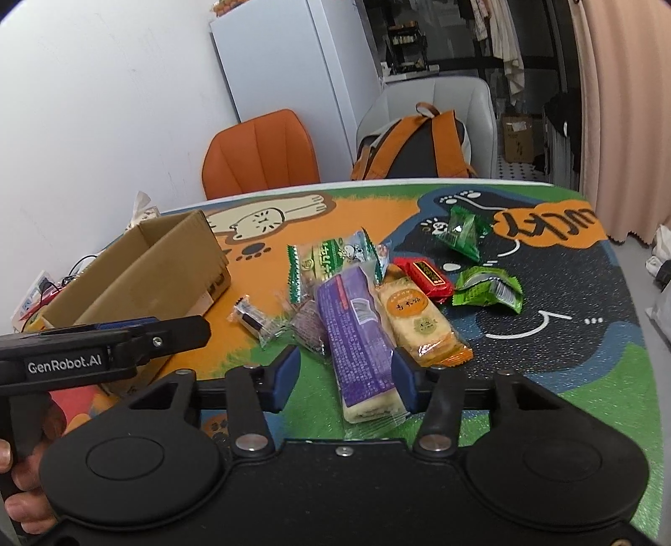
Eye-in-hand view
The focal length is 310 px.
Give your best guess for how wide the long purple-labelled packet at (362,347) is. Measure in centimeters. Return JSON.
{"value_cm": 3.6}
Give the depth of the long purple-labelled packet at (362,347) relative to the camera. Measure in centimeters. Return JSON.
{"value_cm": 18.9}
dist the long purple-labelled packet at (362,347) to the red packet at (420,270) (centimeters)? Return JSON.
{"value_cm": 11.0}
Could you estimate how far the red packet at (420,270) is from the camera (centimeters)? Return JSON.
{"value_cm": 26.9}
